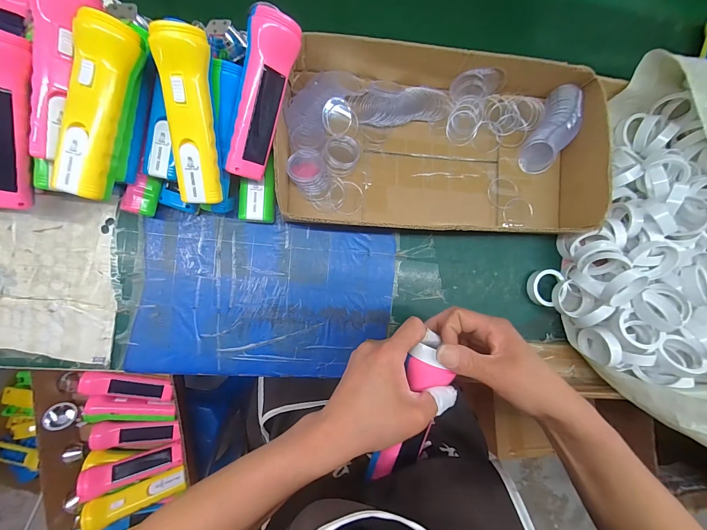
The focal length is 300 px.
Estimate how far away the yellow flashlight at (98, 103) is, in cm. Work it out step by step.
Endpoints: (112, 16), (86, 199)
True size: about 16.7 cm
Apparent size = sqrt((112 - 86)^2 + (199 - 16)^2) = 185 px
Depth = focal length * true size / apparent size = 300 * 16.7 / 185 = 27.1 cm
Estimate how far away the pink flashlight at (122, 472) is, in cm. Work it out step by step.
Endpoints: (75, 489), (182, 448)
True size: about 21.1 cm
Apparent size = sqrt((182 - 75)^2 + (489 - 448)^2) = 115 px
Depth = focal length * true size / apparent size = 300 * 21.1 / 115 = 55.0 cm
